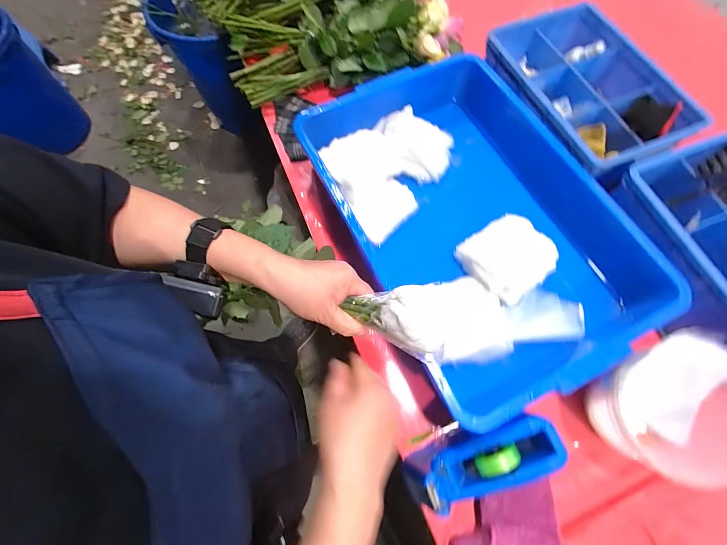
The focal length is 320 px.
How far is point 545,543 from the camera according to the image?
42.1 centimetres

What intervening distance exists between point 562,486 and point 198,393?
1.827ft

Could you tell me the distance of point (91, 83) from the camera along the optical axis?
5.936 feet

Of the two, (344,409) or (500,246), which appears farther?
(500,246)

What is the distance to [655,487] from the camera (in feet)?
1.611

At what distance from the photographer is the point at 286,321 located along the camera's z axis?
4.494 ft

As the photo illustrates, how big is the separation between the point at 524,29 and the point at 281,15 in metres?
0.549

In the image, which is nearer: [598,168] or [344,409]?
[344,409]

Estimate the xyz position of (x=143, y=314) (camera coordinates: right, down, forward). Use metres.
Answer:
(-0.144, 0.027, 0.212)

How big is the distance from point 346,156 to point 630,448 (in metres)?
0.643

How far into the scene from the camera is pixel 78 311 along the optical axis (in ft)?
0.597

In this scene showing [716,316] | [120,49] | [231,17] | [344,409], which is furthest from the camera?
[120,49]

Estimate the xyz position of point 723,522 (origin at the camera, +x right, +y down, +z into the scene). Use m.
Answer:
(0.573, 0.397, 0.515)

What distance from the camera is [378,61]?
0.691 meters

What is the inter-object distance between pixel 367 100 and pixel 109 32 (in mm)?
2255

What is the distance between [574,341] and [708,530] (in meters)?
0.328

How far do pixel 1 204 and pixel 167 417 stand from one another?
0.169 metres

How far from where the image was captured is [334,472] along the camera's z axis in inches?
10.66

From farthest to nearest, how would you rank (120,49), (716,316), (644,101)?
1. (120,49)
2. (644,101)
3. (716,316)

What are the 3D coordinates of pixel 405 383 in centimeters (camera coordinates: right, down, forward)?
(7.1, 18.4, 53.9)

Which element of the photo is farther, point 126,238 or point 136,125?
point 136,125

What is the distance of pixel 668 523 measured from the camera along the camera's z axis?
0.478m

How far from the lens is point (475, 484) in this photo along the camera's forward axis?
42.1 cm
